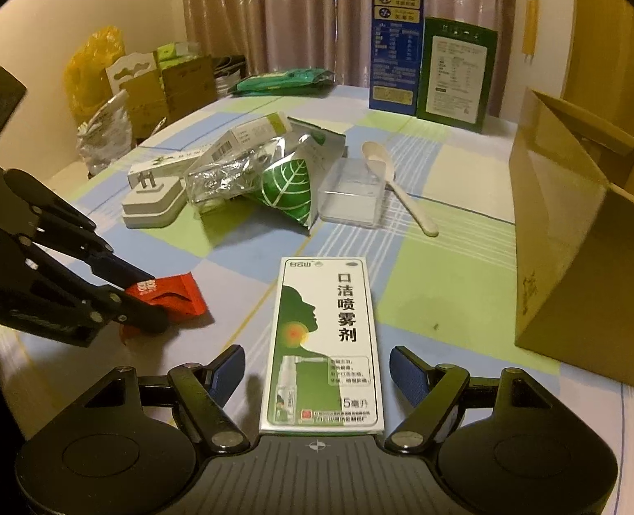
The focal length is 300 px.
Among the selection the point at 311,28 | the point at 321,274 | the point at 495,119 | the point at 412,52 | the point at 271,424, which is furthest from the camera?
the point at 311,28

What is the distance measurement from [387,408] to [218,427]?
0.398 ft

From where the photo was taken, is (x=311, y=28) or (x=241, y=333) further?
(x=311, y=28)

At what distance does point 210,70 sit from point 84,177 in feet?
2.530

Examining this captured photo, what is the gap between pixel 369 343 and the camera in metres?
0.149

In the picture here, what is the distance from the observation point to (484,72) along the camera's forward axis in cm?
39.0

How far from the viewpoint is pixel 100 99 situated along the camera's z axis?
3.572 feet

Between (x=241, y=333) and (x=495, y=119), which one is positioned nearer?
(x=241, y=333)

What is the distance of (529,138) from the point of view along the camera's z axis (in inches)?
10.22

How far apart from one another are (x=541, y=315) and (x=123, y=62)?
1722 mm

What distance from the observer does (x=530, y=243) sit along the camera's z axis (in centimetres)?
20.5

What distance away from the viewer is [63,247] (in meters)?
0.148

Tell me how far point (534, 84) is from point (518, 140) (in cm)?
61.4

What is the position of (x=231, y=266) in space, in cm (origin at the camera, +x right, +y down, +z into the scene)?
(-6.8, 0.7, 24.0)

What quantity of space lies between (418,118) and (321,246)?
0.396 metres

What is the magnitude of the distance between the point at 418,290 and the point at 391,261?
35 millimetres

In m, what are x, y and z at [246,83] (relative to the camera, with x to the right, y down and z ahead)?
(-0.161, -0.404, 0.615)

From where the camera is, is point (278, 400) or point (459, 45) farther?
point (459, 45)

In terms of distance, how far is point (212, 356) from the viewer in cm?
18.0

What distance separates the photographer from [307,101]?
58.3 centimetres

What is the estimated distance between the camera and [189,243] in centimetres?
26.3

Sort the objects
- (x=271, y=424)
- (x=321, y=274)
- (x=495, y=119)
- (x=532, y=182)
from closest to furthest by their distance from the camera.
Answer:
(x=271, y=424) → (x=321, y=274) → (x=532, y=182) → (x=495, y=119)

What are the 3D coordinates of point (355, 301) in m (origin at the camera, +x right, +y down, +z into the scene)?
(0.021, 0.024, 0.166)
